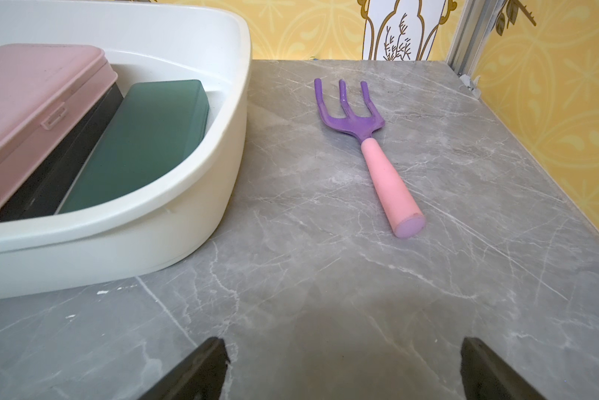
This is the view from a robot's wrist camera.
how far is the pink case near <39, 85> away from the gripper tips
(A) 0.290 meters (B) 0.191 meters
(A)
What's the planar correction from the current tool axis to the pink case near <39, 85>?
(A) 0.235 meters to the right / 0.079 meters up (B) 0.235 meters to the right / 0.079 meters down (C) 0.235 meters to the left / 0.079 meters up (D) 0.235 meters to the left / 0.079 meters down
(C)
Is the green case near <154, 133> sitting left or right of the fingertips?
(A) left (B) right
(A)
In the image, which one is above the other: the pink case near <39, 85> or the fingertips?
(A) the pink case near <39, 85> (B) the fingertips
(A)
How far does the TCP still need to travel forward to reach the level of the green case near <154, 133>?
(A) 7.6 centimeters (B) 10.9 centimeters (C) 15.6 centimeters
(C)
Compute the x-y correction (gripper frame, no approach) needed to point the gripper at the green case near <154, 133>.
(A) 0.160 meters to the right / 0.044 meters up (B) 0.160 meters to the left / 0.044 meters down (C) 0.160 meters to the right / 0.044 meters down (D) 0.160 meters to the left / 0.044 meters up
(D)
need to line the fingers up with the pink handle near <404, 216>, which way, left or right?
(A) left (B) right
(B)
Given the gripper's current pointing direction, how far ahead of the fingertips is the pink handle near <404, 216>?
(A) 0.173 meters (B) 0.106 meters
(B)
